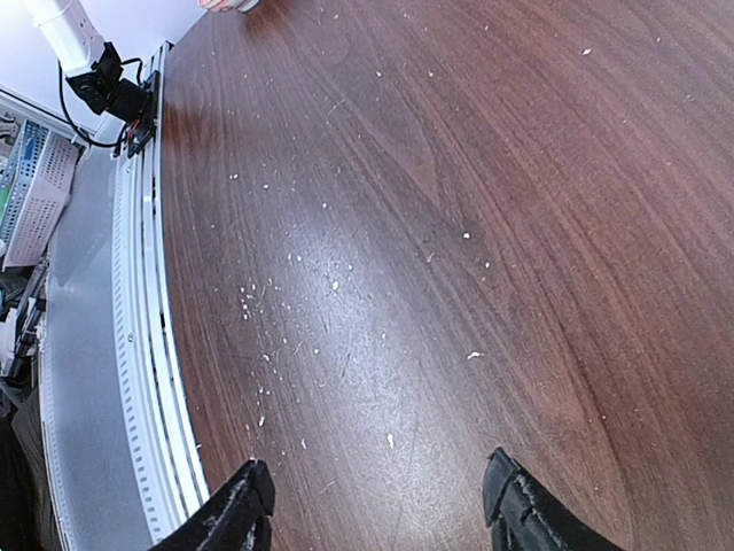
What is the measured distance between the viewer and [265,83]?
0.36 m

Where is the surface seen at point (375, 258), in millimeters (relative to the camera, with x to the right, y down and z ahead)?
(2, -9, 243)

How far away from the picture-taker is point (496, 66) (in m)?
0.23

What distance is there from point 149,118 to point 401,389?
1.789ft

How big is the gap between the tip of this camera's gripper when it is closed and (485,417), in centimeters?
11.2

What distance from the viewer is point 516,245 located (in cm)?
20.0

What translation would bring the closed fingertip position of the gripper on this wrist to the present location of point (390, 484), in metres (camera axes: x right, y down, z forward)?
(0.009, 0.067, 0.110)

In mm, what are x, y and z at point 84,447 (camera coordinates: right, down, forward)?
(-410, 247, 408)

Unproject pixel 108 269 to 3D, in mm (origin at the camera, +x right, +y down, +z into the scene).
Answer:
(-366, -6, 453)

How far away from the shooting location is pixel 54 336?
55.5 centimetres

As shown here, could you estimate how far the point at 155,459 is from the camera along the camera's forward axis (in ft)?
1.02

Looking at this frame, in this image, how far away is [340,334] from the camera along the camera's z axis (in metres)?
0.24

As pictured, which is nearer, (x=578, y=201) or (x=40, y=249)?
(x=578, y=201)

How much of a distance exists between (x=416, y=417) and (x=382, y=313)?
0.211ft

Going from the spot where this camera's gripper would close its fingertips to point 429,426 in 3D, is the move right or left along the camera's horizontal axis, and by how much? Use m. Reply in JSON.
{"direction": "right", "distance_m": 0.029}

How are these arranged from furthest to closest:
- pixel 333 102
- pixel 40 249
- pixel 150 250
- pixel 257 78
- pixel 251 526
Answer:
pixel 40 249 > pixel 150 250 > pixel 257 78 > pixel 333 102 > pixel 251 526

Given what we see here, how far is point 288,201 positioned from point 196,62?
0.38m

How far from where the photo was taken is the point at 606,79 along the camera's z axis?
0.19m

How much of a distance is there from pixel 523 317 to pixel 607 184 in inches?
3.41

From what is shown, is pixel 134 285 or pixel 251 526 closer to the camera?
pixel 251 526

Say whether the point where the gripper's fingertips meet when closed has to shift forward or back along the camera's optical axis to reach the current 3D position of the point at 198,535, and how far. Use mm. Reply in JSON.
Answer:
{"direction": "back", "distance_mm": 35}

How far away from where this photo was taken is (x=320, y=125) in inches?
11.80

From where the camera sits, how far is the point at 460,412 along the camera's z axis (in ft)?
0.64

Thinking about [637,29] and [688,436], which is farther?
[637,29]

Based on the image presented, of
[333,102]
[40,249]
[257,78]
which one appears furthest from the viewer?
[40,249]

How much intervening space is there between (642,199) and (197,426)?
0.36 metres

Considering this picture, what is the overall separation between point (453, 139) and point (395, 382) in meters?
0.15
